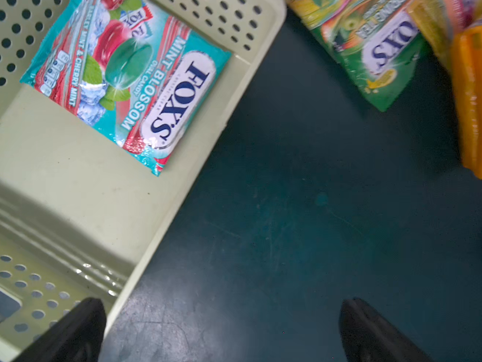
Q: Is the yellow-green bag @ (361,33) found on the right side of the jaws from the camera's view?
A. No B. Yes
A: B.
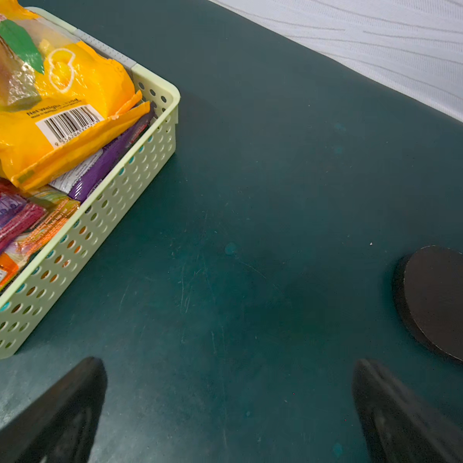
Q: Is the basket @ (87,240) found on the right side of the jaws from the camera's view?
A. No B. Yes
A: A.
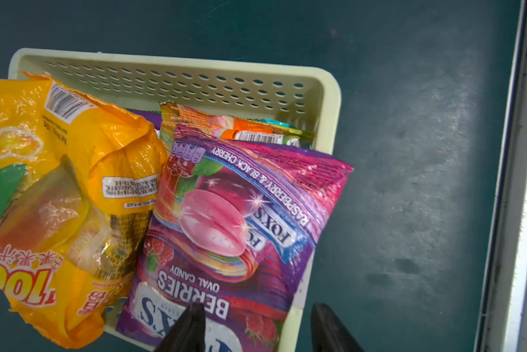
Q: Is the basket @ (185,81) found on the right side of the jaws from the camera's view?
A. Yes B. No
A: B.
